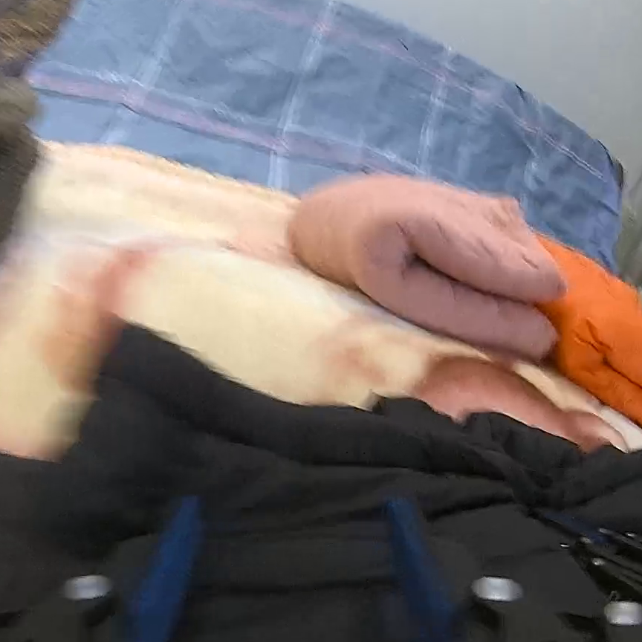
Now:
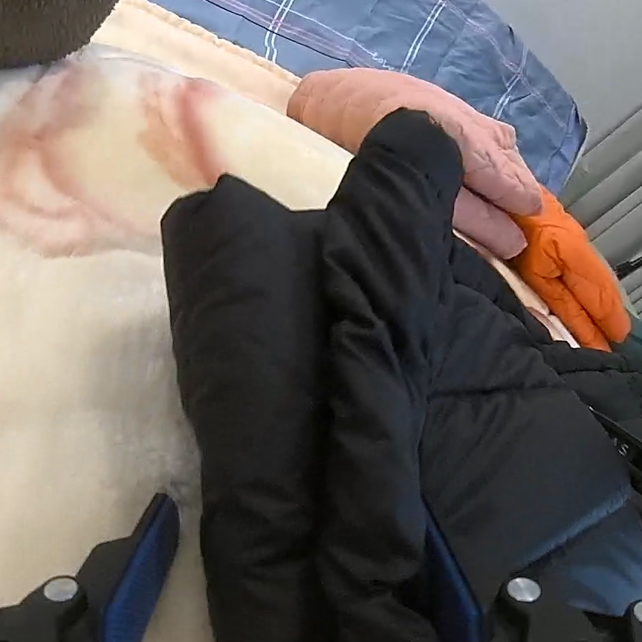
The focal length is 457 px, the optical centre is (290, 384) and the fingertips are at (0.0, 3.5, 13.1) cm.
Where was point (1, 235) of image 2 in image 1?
out of view
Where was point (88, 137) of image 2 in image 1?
out of view
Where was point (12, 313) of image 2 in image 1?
out of view
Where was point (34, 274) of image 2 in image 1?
out of view
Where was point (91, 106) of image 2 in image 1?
[5, 312]
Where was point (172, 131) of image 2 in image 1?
[77, 325]
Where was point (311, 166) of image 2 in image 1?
[255, 319]
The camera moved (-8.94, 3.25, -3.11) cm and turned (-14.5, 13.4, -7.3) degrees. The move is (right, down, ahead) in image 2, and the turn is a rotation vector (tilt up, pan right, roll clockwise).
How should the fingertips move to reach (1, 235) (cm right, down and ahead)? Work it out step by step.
Same point in image 1: out of view, so can't triangulate
Depth by eye ≈ 12.3 cm
Right of the camera ≈ -9.6 cm
Down from the camera ≈ -4.9 cm
Offset = (right, down, depth) - fingertips = (-9.6, -4.9, 12.3) - (0.0, 3.5, 13.1) = (-9.6, -8.4, -0.8) cm
Between the fingers? no
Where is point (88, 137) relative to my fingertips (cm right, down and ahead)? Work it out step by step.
Same point in image 1: out of view, so can't triangulate
Depth by eye ≈ 17.2 cm
Right of the camera ≈ -9.3 cm
Down from the camera ≈ -11.4 cm
Offset = (right, down, depth) - fingertips = (-9.3, -11.4, 17.2) - (0.0, 3.5, 13.1) = (-9.3, -14.9, 4.1) cm
Between the fingers? no
